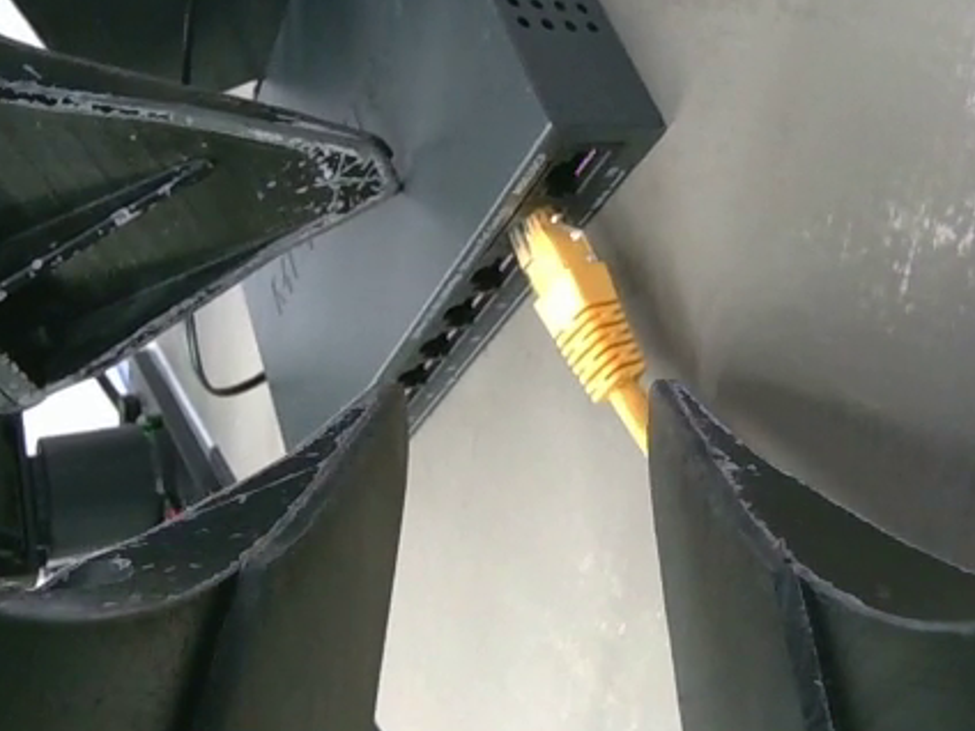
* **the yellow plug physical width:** 1.3 cm
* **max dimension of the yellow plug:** 4.2 cm
